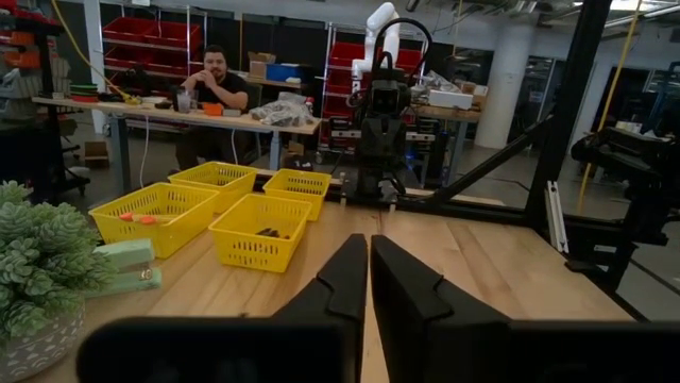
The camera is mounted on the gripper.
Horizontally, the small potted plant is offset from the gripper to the left.
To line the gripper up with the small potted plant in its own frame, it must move 3 in down.
